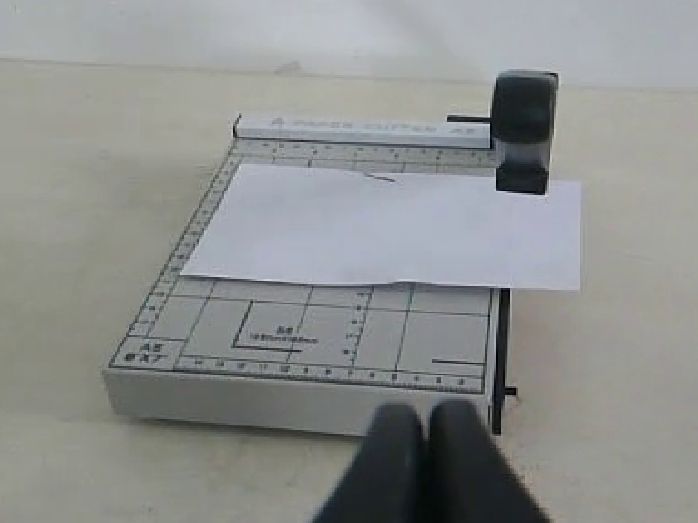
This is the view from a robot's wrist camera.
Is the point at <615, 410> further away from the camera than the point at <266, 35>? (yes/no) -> No.
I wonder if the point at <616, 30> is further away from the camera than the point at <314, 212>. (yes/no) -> Yes.
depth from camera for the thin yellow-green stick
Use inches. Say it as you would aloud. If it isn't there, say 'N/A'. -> N/A
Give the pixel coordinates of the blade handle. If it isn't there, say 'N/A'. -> <525, 132>
